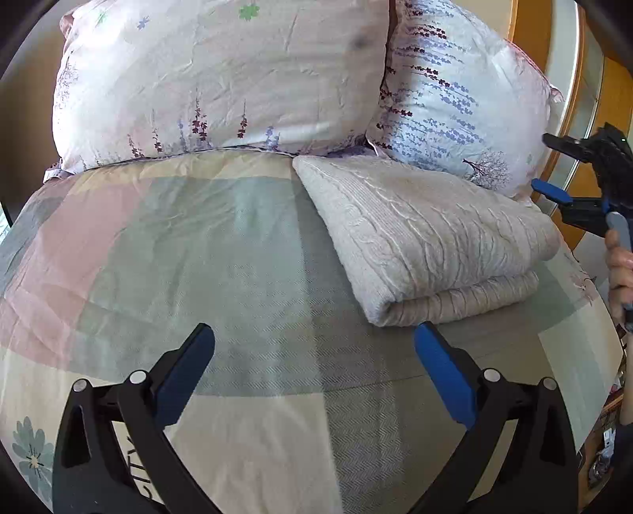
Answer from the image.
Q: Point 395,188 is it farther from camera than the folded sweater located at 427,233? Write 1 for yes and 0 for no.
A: 1
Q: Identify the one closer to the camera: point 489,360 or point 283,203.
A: point 489,360
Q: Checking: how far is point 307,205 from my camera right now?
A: 223 mm
